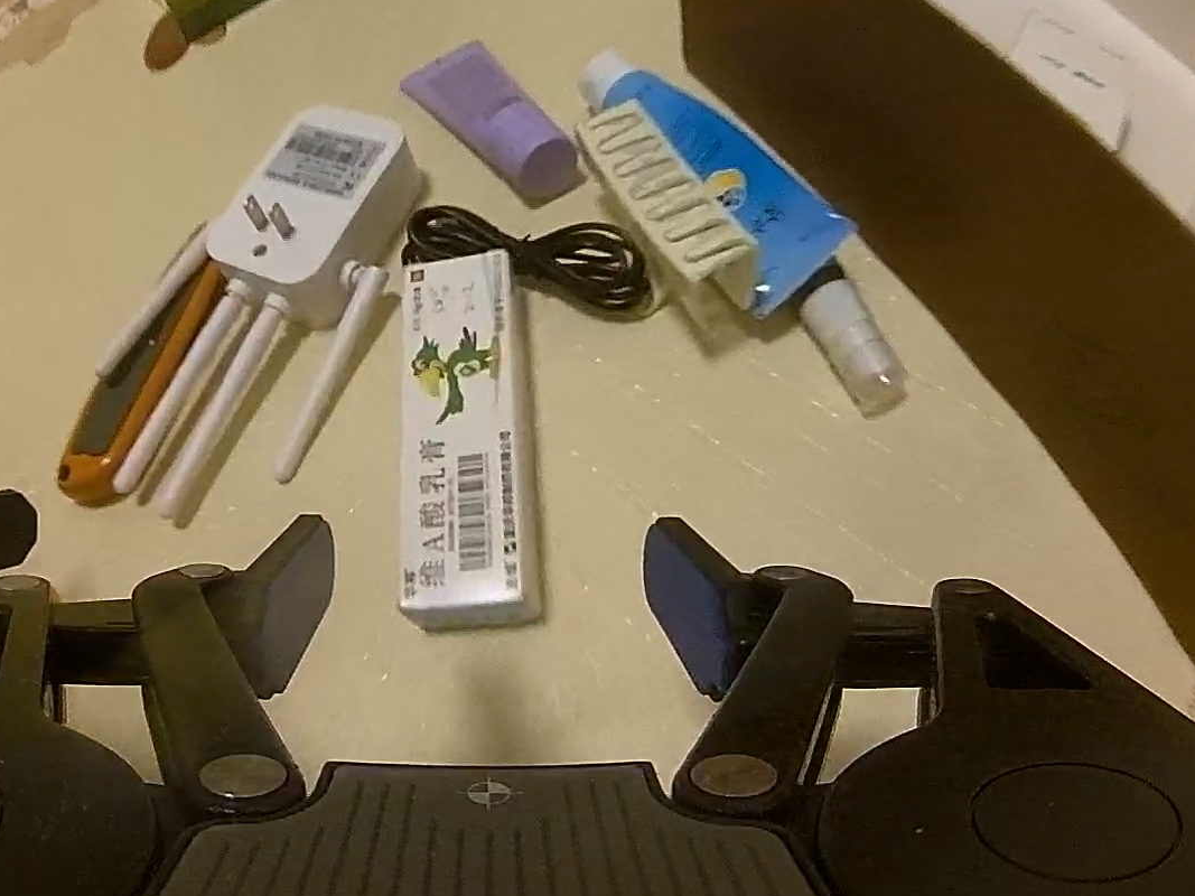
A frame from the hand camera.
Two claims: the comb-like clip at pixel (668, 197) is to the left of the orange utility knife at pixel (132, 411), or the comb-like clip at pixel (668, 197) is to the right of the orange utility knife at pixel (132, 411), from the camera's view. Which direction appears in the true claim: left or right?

right

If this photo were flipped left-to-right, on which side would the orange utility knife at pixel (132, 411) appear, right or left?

right

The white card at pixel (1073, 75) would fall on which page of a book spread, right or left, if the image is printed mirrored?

left

